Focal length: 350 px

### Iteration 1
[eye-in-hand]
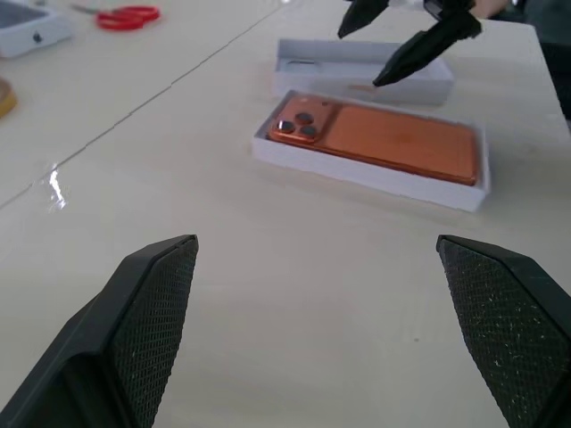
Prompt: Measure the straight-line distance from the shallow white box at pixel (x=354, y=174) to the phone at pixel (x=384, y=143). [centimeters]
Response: About 3.5 centimeters

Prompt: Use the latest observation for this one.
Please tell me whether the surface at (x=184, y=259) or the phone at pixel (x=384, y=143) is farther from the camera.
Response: The phone at pixel (x=384, y=143)


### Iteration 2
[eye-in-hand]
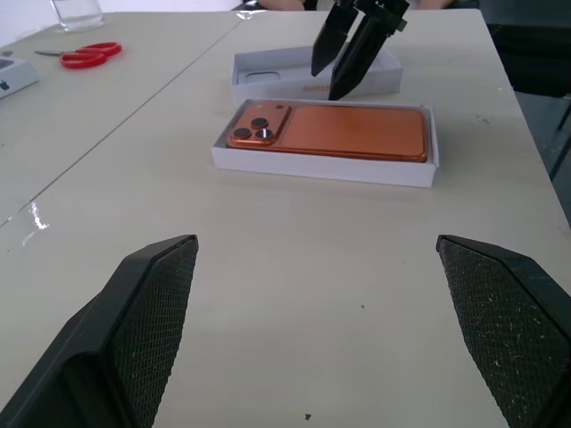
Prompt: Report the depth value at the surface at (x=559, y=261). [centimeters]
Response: About 20.3 centimeters

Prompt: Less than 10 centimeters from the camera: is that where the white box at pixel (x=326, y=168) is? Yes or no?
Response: No

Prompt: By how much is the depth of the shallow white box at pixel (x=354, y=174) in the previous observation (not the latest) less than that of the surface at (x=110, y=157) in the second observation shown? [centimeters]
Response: 5.9 centimeters

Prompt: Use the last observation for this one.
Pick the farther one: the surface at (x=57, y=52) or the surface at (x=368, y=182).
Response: The surface at (x=57, y=52)

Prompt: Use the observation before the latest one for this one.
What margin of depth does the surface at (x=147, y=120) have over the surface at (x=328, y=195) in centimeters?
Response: About 6.5 centimeters

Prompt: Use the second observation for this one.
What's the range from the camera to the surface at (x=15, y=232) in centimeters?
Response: About 25.9 centimeters

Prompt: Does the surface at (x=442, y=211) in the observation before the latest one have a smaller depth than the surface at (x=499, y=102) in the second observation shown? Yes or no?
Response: Yes

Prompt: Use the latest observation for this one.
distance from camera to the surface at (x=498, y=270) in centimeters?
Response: About 7.5 centimeters

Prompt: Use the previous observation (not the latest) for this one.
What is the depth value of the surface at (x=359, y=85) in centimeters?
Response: About 35.2 centimeters

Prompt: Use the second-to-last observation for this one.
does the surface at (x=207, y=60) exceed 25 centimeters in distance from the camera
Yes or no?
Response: Yes

